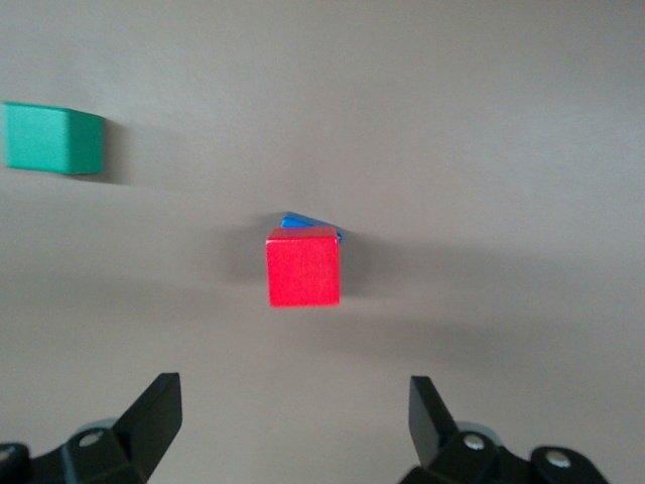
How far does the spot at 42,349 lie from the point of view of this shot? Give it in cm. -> around 38 cm
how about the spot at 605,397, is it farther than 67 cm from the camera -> no
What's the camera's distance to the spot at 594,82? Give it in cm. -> around 34 cm
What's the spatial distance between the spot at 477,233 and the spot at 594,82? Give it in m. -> around 0.16 m
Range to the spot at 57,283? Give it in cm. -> around 36 cm
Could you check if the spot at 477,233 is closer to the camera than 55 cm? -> yes
